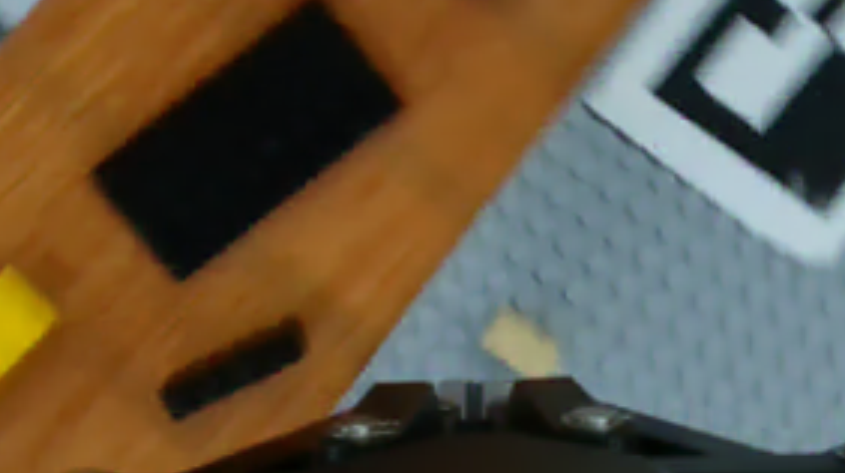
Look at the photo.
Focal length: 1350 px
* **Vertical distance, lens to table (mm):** 296
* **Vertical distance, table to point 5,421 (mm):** 0
